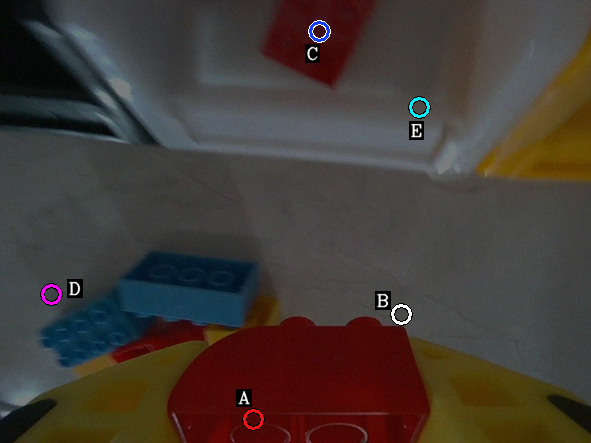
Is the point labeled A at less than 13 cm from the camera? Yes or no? yes
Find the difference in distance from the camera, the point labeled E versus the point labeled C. The front-to-back separation from the point labeled C back to the point labeled E is 2.1 cm.
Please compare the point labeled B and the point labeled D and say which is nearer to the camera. Of the point labeled D and the point labeled B, the one nearer the lens is the point labeled B.
